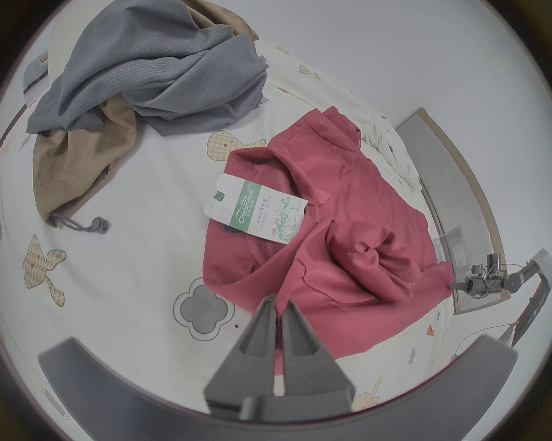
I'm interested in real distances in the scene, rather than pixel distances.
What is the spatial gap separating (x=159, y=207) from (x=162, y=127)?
0.105 metres

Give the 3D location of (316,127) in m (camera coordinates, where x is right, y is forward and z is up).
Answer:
(0.078, 0.256, 0.179)

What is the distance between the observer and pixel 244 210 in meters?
0.134

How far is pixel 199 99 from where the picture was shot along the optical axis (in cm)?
12.4

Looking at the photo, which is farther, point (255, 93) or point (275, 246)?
point (255, 93)

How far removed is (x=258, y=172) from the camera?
166 mm

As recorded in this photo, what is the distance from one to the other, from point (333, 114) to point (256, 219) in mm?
307

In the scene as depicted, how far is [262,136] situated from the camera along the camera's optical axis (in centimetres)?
20.5

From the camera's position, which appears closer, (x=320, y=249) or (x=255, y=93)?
(x=320, y=249)

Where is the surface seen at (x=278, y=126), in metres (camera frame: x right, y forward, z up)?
(0.004, 0.235, 0.163)

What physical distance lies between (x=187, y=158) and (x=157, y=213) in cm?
7.0

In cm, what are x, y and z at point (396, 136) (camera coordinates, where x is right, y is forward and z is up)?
(72.3, 67.5, 50.8)

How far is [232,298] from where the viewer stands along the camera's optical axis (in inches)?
3.47

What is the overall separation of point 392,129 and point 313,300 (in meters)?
1.114

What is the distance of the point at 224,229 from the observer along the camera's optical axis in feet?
0.401

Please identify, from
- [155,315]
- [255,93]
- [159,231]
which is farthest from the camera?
[255,93]

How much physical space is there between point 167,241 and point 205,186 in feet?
0.205

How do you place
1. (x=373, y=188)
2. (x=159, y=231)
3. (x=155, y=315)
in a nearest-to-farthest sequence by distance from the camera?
(x=155, y=315) → (x=159, y=231) → (x=373, y=188)

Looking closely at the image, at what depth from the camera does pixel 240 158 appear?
6.17 inches

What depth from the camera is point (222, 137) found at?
175mm

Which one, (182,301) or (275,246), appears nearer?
(182,301)

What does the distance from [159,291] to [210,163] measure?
0.133 m

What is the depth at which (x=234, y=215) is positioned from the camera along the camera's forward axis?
12.9 cm
